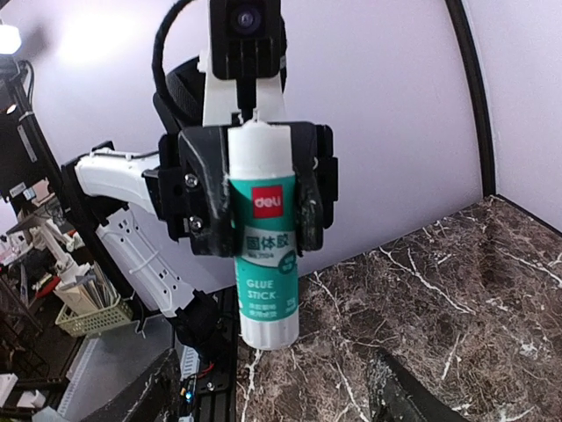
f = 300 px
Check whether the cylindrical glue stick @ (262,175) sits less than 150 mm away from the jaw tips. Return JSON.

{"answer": true}

